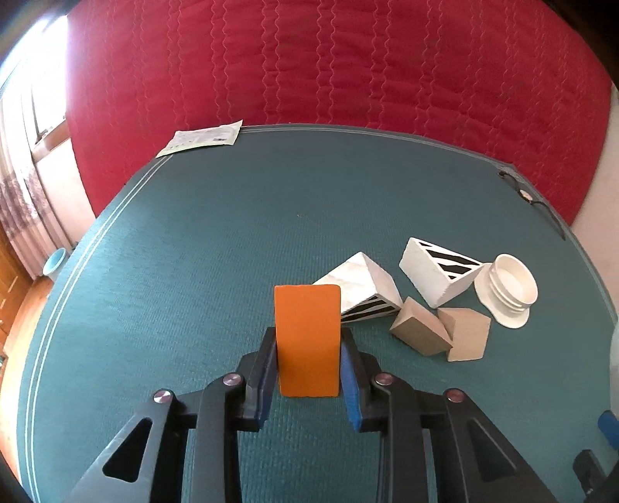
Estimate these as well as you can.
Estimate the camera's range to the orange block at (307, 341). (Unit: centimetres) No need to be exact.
Roughly 10 cm.
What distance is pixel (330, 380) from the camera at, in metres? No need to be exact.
Roughly 0.11 m.
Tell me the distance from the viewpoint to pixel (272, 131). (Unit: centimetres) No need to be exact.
Roughly 35 cm.
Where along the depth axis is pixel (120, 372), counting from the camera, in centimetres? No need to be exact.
Roughly 11 cm.
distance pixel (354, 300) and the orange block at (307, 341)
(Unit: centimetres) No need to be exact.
Roughly 4 cm.
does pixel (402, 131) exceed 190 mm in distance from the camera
Yes.
